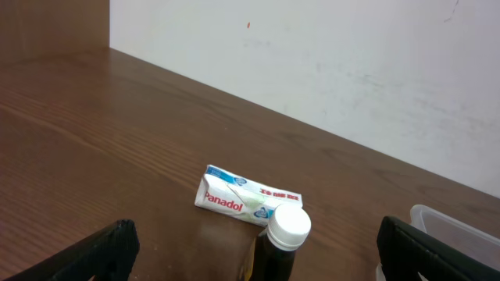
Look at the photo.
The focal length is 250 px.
the white cap left-right offset	right: 2.8 centimetres
